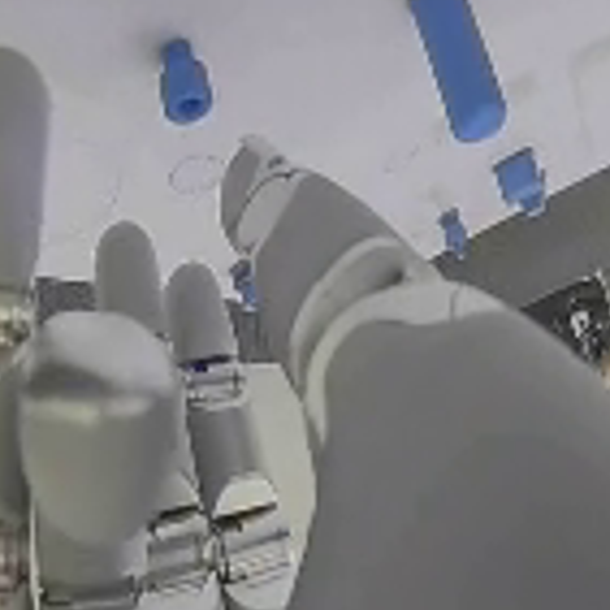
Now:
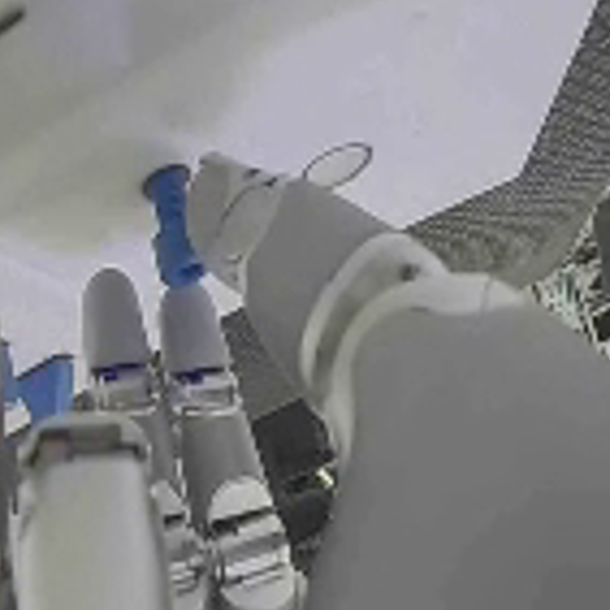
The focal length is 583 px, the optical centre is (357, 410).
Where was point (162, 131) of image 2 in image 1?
out of view
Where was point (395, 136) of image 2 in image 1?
out of view
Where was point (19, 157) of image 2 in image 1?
out of view
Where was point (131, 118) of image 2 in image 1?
out of view
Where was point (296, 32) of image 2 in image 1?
out of view
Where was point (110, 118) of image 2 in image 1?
out of view
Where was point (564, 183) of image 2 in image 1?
out of view
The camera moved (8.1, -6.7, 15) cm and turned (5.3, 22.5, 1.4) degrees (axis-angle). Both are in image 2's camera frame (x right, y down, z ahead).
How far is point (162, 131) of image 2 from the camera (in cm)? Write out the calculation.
In image 1: out of view, so can't triangulate
Depth by eye ~ 11.4 cm
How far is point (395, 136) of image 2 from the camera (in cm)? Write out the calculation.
In image 1: out of view, so can't triangulate
Depth by eye ~ 16.4 cm
